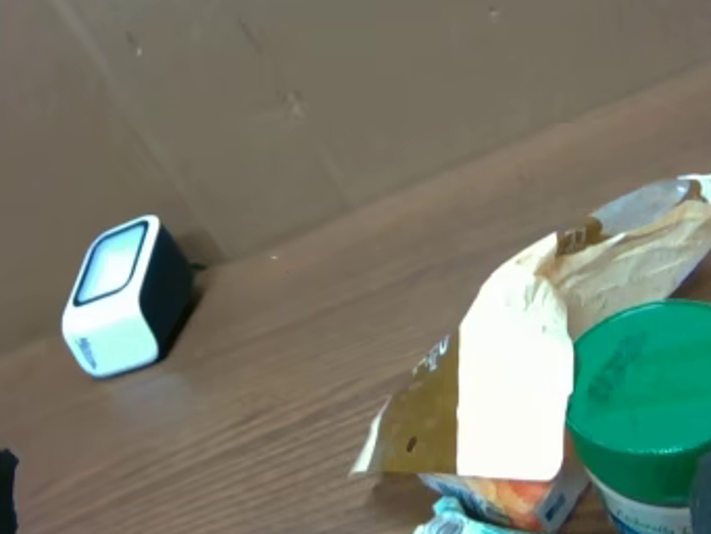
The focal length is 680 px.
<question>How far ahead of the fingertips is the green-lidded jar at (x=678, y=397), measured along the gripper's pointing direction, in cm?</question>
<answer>roughly 9.0 cm</answer>
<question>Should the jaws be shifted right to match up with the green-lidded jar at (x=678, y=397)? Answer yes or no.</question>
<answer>yes</answer>
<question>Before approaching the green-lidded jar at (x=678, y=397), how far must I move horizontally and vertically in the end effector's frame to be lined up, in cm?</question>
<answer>right 9.1 cm / down 5.7 cm</answer>
